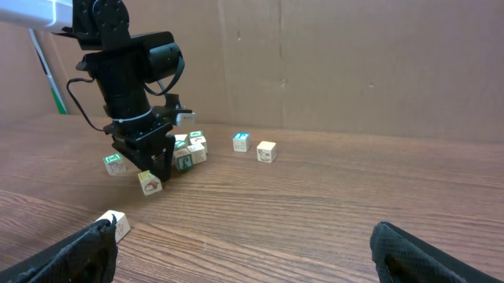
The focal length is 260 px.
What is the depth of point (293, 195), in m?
0.40
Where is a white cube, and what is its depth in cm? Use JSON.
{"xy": [242, 137], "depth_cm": 54.3}
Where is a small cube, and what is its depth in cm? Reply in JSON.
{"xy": [266, 148], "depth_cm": 49.2}
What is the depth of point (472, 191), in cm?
38.0
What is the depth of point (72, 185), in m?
0.48
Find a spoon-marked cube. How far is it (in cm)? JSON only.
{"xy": [151, 184], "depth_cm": 42.9}
